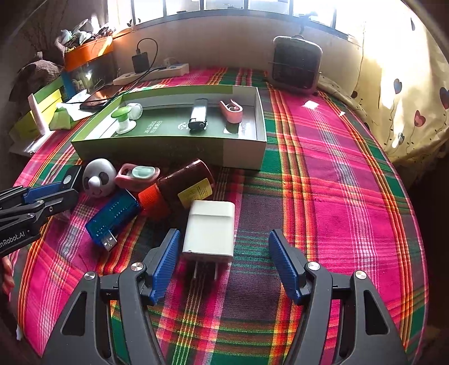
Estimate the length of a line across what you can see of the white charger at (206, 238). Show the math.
Real span ≈ 3.2 cm
Edge pixels: (184, 237), (234, 241)
Span in the image = √((234 − 184)² + (241 − 237)²) = 50 px
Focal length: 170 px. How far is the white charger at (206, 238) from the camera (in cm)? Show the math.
Depth = focal length × real span ÷ span in the image = 170 × 3.2 ÷ 50 = 10.9 cm
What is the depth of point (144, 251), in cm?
11.8
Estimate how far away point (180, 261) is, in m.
0.114
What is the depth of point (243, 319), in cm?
8.9
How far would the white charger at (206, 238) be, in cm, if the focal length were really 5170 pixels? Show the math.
Depth = focal length × real span ÷ span in the image = 5170 × 3.2 ÷ 50 = 330.9 cm
